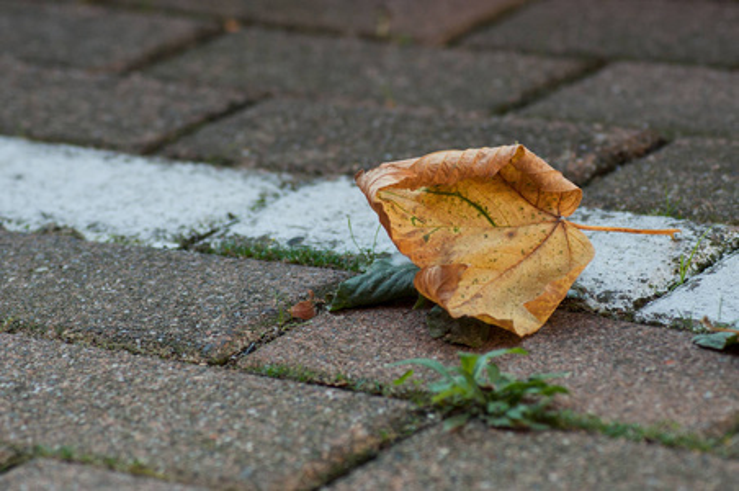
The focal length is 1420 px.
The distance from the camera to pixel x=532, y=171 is 20 in.
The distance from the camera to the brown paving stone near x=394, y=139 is 27 in.
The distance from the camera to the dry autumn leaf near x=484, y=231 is 20 in.
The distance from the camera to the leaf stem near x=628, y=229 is 21 in.
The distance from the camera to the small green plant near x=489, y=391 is 18 in.
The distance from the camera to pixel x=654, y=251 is 21 in.
